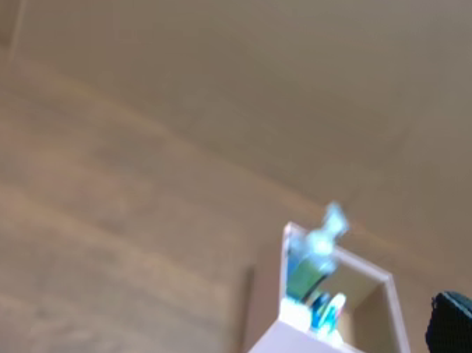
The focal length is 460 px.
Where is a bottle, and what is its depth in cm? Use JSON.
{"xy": [310, 250], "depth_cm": 65.0}
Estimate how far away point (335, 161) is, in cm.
97.7
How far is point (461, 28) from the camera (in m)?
0.812
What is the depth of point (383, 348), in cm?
62.8
